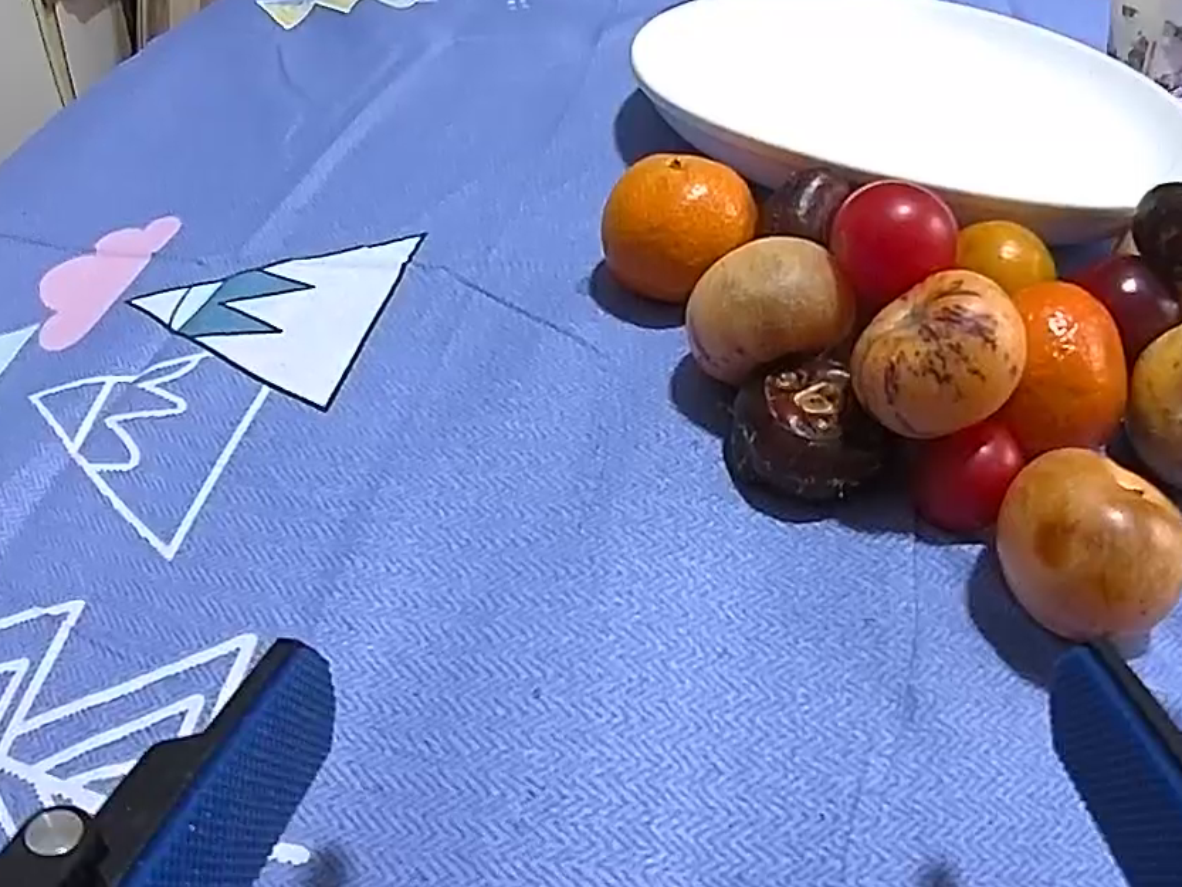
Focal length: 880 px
Input: Swinging the camera right or left: which one points it more at the yellow-brown speckled fruit near 942,351?
Output: right
Input: Which side should I shove the white plate near 982,108 from, left or right, so it slides out of the frame across the more distant side edge?
Output: right
